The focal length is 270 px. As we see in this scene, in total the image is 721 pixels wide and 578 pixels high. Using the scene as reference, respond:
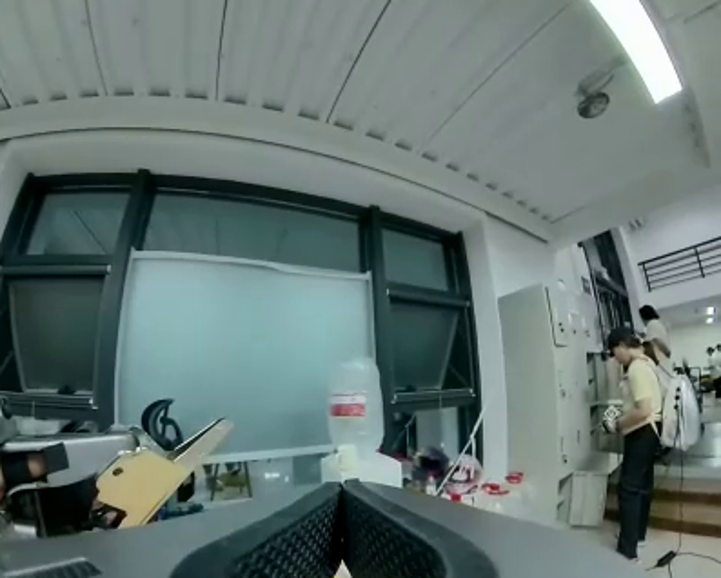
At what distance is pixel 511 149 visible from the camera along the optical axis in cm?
189.9

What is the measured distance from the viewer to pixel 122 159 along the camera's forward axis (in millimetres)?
1361

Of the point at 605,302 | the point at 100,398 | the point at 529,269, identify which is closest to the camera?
the point at 100,398

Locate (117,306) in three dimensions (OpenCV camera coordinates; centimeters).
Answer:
(-130.3, 3.4, 118.6)

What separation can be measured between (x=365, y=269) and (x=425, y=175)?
85.9 cm

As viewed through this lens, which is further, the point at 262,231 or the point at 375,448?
the point at 262,231

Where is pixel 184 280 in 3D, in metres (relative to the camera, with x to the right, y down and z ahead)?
(-1.032, -0.081, 1.466)

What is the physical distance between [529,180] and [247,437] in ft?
9.547

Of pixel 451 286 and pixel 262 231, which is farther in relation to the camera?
pixel 451 286

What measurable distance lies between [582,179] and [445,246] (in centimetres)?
138.4

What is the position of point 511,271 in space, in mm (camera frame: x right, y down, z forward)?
(1311, -185, 2269)

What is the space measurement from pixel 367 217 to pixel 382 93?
0.875 m

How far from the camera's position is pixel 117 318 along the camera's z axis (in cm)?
117.4

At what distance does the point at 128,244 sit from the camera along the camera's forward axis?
1.309 m

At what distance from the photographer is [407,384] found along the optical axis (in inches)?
79.57

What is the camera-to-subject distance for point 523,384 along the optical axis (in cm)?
168.1

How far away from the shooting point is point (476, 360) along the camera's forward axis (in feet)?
6.815

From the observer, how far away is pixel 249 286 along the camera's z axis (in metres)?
1.629

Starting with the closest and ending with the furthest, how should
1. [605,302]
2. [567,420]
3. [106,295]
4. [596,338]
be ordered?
1. [106,295]
2. [567,420]
3. [596,338]
4. [605,302]

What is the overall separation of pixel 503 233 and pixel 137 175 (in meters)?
2.890

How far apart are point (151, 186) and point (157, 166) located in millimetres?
143

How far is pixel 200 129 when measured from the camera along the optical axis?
1.423 metres

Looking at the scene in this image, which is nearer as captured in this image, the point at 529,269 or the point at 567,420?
the point at 567,420
